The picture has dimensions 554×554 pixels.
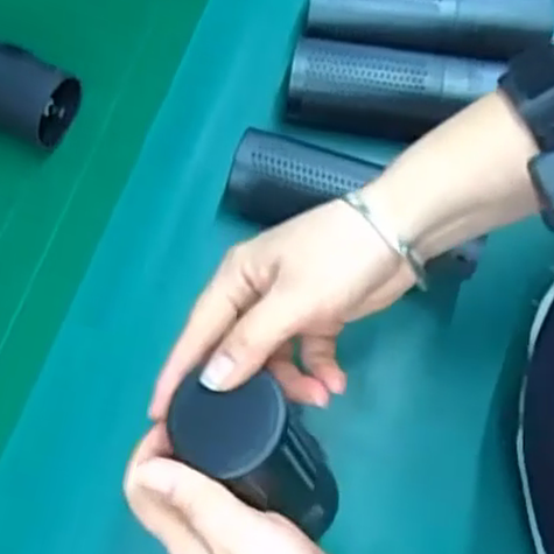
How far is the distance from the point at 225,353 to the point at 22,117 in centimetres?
27.9

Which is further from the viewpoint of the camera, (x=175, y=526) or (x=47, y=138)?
(x=47, y=138)

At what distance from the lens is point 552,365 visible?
1.385ft

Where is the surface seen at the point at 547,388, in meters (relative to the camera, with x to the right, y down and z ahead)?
(0.135, 0.055, 0.421)

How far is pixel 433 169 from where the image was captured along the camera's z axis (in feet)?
1.205

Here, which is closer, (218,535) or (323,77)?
(218,535)

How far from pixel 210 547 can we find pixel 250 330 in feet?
0.296

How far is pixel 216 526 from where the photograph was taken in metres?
0.346

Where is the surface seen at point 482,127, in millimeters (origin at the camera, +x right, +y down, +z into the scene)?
(91, -66, 365)

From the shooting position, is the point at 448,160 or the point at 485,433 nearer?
the point at 448,160

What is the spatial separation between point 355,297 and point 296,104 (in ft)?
0.711

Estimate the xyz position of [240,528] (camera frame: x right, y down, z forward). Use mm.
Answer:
(-15, 101, 342)

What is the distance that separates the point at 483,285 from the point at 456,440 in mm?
102

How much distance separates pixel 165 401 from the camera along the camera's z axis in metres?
0.390

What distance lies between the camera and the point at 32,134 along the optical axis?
0.559m

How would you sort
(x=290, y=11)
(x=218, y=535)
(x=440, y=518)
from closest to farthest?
(x=218, y=535)
(x=440, y=518)
(x=290, y=11)

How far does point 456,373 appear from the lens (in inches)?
21.71

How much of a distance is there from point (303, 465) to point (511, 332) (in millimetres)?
187

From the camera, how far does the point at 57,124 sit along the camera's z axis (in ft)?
1.850

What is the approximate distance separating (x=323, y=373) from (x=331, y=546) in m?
0.160

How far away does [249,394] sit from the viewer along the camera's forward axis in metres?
0.371

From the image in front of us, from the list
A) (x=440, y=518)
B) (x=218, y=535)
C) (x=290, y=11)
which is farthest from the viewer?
(x=290, y=11)

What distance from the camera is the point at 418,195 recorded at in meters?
0.366
